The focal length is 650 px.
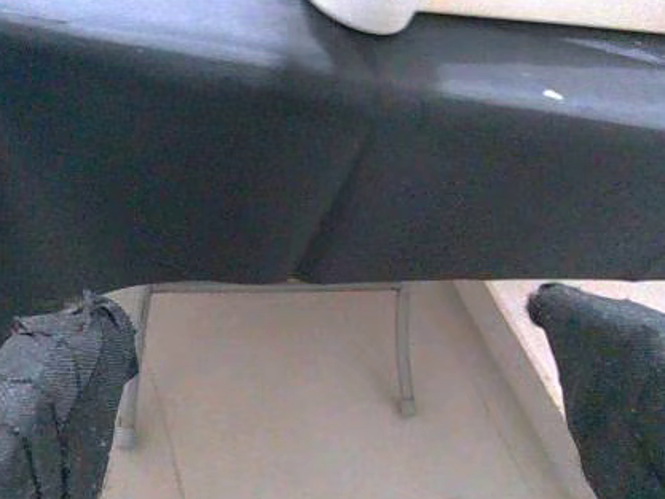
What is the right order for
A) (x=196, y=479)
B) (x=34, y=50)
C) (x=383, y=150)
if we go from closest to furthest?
(x=34, y=50) < (x=383, y=150) < (x=196, y=479)

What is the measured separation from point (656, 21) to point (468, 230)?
0.646 ft

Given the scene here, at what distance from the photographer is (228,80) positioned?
238 mm

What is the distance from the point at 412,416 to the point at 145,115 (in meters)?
0.873

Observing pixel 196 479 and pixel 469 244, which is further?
pixel 196 479

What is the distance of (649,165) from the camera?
1.155 ft

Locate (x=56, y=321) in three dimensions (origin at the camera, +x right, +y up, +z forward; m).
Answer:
(-0.037, -0.010, 0.084)

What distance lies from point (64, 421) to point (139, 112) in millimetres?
184

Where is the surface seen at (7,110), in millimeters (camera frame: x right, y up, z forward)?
(-116, 50, 222)

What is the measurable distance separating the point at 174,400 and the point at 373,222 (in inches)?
26.12

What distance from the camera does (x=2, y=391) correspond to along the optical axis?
0.221 ft

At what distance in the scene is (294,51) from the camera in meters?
0.251

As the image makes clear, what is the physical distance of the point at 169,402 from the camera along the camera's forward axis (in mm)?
880

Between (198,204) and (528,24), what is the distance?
209mm

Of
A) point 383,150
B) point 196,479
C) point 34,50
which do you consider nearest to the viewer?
point 34,50

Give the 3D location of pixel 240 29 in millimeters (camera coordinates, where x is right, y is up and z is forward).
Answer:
(-36, 85, 247)

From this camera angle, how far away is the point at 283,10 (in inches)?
10.42

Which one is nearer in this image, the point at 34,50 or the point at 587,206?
the point at 34,50

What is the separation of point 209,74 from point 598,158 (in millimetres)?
205

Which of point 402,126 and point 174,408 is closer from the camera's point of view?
point 402,126

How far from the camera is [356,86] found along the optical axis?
0.257 meters

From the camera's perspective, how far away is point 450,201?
1.029 feet

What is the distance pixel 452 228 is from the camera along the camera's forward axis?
1.078ft
